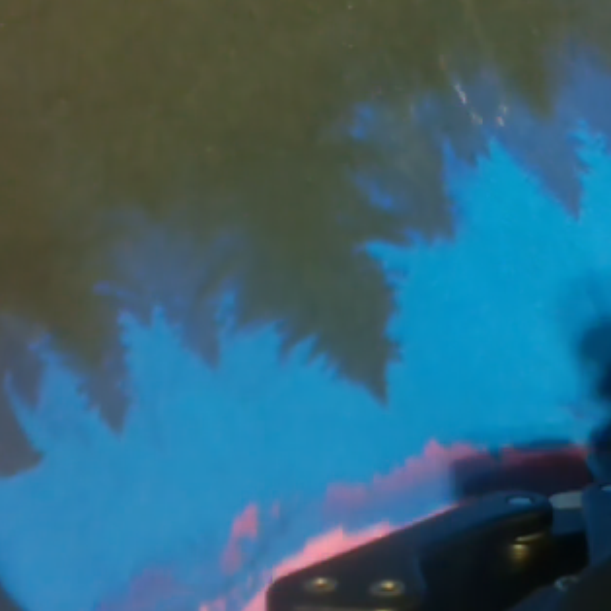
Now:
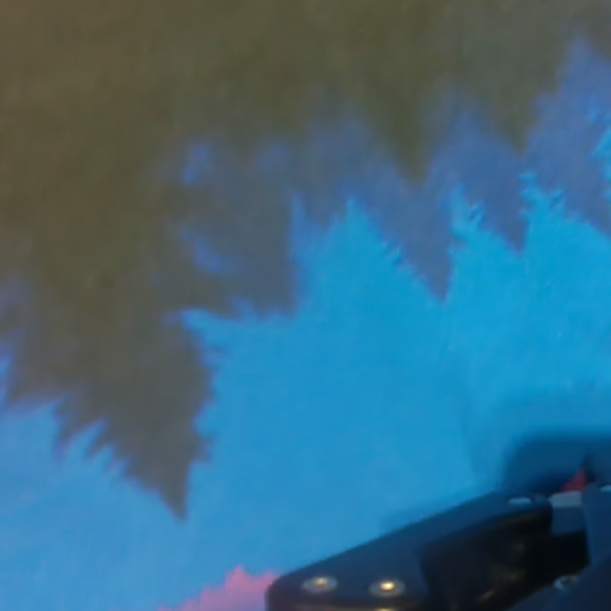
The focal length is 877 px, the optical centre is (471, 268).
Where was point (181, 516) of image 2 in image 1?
[384, 403]
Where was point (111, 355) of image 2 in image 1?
[312, 281]
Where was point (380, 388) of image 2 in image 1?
[530, 292]
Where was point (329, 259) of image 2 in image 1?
[479, 190]
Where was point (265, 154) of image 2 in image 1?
[418, 107]
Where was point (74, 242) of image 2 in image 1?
[273, 193]
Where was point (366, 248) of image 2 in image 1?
[509, 177]
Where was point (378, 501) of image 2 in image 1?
[536, 382]
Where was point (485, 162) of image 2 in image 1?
[603, 96]
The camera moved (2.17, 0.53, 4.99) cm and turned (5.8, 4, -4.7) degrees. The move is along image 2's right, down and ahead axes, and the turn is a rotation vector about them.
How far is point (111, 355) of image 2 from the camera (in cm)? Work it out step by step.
Same point in image 1: (312, 281)
Lens distortion: small
Corrected for the turn = (312, 281) rotated by (-5.8, -4, 4.7) degrees = (242, 355)
Shift in x = 242 - 111 = 131 px
Pixels from centre = 242 - 471 = -229 px
Depth = (focal length · move right - pixels from centre · move ahead) / shift = (877 · 2.17 - (-229) · 4.99) / 131 = (1903.09 - (-1142.71)) / 131 = 3045.8 / 131 = 23.3 cm
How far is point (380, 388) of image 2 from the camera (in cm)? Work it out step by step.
Same point in image 1: (530, 292)
Lens distortion: small
Corrected for the turn = (530, 292) rotated by (-5.8, -4, 4.7) degrees = (463, 383)
Shift in x = 463 - 380 = 83 px
Pixels from centre = 463 - 471 = -8 px
Depth = (focal length · move right - pixels from centre · move ahead) / shift = (877 · 2.17 - (-8) · 4.99) / 83 = (1903.09 - (-39.92)) / 83 = 1943.01 / 83 = 23.4 cm
